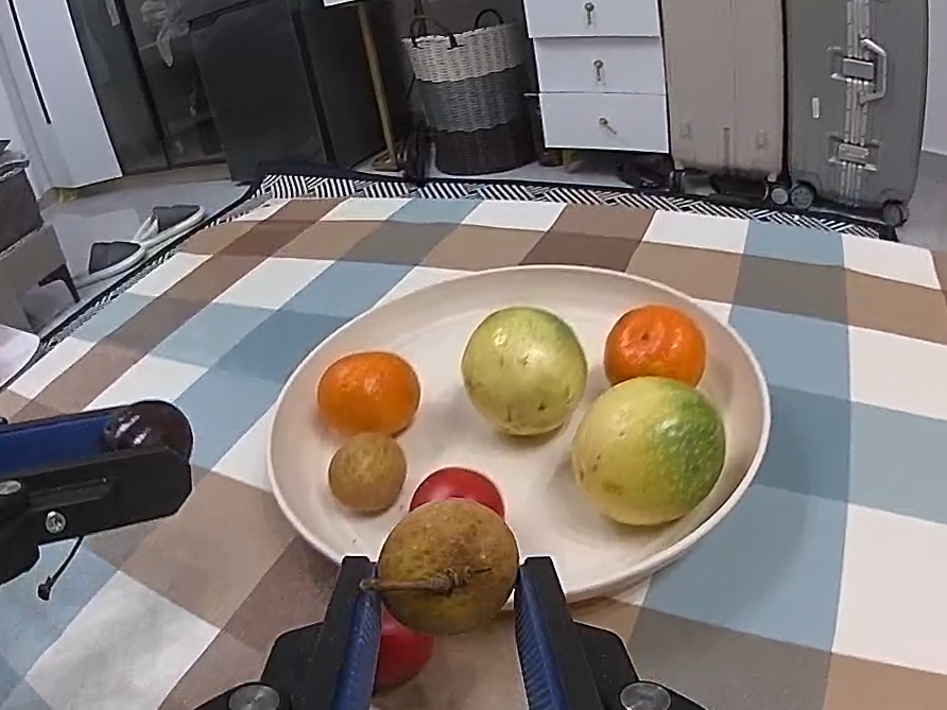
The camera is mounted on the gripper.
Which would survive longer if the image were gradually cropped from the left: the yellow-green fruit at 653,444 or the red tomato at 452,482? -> The yellow-green fruit
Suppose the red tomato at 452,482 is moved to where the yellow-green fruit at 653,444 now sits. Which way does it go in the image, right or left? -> Right
